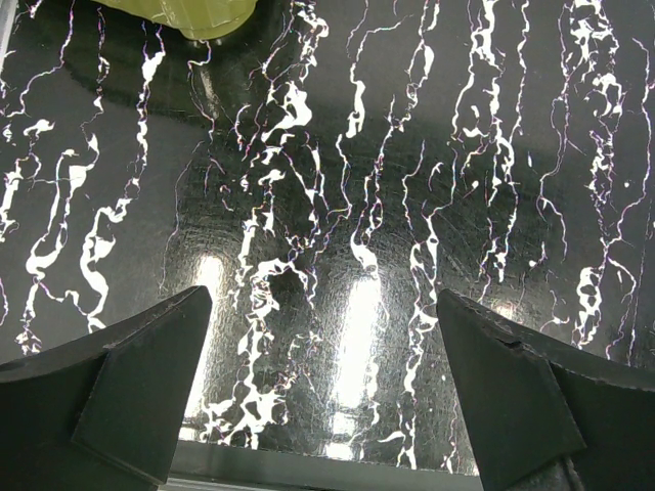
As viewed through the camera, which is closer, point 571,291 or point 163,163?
point 163,163

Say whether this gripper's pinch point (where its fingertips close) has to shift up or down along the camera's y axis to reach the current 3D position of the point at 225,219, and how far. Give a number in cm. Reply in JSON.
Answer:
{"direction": "up", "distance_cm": 4.4}

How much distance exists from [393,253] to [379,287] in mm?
33

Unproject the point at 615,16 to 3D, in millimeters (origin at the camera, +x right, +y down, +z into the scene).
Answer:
(281, -228, 388)

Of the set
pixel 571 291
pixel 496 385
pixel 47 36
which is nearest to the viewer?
pixel 496 385

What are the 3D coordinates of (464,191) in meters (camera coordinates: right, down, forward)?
(0.122, -0.052, 0.360)

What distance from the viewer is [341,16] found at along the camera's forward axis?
354 millimetres

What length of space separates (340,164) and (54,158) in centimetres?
23.3

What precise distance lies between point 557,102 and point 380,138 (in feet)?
0.58

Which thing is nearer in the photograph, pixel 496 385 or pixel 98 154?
pixel 496 385

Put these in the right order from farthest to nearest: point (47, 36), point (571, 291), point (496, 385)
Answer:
point (571, 291), point (47, 36), point (496, 385)

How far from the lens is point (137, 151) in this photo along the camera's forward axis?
32.7 centimetres

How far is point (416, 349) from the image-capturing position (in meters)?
0.35

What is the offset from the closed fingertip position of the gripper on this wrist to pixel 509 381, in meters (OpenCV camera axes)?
(0.045, 0.012, -0.054)

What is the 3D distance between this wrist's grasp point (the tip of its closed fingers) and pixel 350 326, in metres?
0.20

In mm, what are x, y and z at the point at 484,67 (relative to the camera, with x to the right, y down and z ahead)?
(145, -170, 369)

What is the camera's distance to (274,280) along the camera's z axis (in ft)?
1.10

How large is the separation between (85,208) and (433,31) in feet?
1.12

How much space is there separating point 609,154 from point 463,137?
5.87 inches

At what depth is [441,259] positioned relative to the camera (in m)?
0.35

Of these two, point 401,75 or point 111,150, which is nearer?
point 111,150

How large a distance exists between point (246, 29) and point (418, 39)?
154 millimetres

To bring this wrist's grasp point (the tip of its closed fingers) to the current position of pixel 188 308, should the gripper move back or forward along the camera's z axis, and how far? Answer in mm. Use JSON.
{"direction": "back", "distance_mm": 21}

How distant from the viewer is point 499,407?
0.10 m

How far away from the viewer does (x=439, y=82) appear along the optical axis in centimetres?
36.2

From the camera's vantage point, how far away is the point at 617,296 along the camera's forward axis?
37.4 centimetres

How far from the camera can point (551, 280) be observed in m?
0.37
